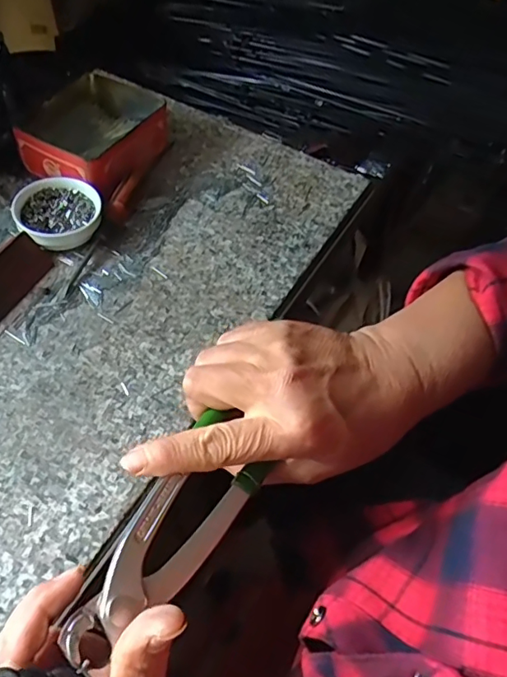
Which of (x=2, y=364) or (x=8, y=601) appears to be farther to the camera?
(x=2, y=364)

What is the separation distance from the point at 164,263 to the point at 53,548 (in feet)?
0.789

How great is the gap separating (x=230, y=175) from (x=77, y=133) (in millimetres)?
169

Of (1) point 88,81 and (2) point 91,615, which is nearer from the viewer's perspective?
(2) point 91,615

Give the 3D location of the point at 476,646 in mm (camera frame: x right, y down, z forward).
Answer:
(91, 129, 231)

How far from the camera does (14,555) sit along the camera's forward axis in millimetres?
288

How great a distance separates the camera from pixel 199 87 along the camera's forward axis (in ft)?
2.010

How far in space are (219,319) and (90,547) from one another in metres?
0.191

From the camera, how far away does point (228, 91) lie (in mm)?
607

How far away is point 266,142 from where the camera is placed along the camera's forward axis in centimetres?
56.1

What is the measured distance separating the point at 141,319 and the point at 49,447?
0.397 ft

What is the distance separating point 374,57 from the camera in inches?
23.33

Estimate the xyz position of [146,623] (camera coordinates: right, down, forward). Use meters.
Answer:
(-0.039, 0.101, 0.181)

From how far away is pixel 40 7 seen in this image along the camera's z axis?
0.599 metres

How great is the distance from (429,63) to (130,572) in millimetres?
583

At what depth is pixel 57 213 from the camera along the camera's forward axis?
436mm

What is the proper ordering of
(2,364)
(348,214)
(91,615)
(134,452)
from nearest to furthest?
(91,615)
(134,452)
(2,364)
(348,214)

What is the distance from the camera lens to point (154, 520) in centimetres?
22.9

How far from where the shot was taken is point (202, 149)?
54.5cm

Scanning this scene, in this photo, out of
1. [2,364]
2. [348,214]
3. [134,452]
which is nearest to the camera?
[134,452]

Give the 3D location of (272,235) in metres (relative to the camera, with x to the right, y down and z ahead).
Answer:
(0.013, -0.093, 0.479)

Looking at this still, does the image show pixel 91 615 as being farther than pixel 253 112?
No

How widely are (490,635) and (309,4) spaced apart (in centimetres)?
66.5
